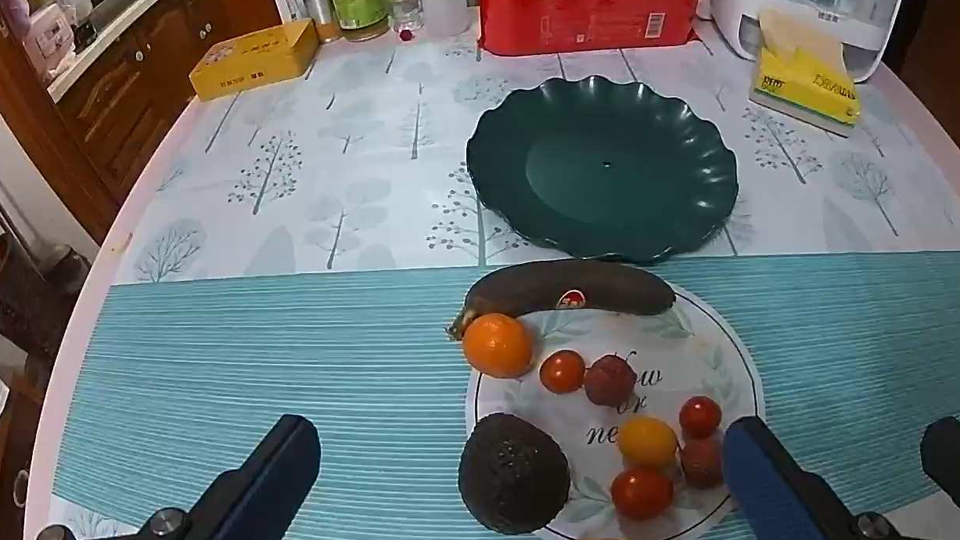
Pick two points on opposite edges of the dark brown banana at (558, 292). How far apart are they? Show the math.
Physical size ≈ 13.7 cm
Edge pixels: (464, 304), (661, 279)
Apparent size = √((661 - 464)² + (304 - 279)²) = 199 px
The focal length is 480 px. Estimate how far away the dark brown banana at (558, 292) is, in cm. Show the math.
Depth = focal length · physical size / apparent size = 480 · 13.7 / 199 = 33.0 cm
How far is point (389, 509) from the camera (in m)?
0.269
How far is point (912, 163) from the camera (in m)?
0.442
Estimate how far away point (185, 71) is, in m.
1.360
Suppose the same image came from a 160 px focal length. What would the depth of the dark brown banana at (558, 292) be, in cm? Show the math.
Depth = focal length · physical size / apparent size = 160 · 13.7 / 199 = 11.0 cm
